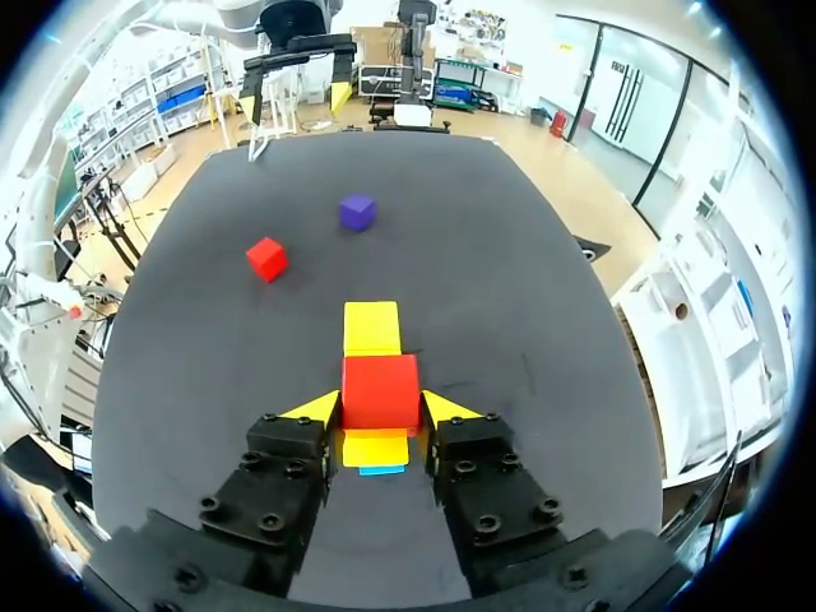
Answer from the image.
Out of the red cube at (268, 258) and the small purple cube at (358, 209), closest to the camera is the red cube.
